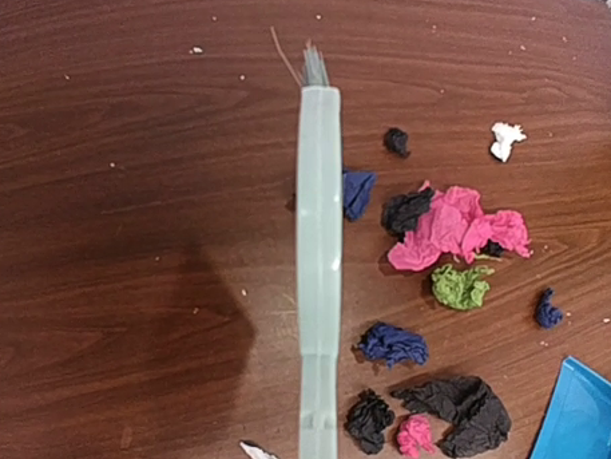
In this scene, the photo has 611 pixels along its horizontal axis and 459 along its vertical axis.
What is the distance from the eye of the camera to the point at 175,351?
1.024 feet

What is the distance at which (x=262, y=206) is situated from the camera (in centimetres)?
36.5

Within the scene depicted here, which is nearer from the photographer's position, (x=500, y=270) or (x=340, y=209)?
(x=340, y=209)

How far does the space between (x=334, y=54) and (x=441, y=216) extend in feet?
0.67

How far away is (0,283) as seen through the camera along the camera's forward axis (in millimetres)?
297

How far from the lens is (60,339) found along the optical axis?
0.30 metres

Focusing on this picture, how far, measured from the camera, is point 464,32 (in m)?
0.50

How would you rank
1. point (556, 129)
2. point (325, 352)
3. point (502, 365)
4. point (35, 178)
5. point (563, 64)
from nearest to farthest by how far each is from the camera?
point (325, 352), point (35, 178), point (502, 365), point (556, 129), point (563, 64)

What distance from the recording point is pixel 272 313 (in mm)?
337

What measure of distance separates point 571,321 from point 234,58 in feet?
1.39

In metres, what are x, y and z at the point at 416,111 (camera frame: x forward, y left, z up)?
(0.434, -0.111, 0.119)

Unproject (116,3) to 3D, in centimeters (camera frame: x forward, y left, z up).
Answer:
(40.7, 19.9, 24.0)

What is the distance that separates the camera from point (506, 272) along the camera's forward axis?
394 mm

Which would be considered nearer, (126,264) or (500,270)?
(126,264)

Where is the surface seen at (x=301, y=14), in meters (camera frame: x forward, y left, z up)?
(0.448, 0.005, 0.232)

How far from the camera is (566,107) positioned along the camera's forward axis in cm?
49.9

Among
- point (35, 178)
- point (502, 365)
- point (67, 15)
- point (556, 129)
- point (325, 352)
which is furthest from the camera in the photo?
point (556, 129)

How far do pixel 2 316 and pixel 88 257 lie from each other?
0.284ft

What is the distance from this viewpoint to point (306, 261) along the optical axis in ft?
0.33

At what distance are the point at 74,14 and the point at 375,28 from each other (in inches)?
12.80

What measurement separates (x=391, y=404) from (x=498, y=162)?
0.880ft

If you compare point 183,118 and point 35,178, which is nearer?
point 35,178

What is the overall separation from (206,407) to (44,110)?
29.3 centimetres
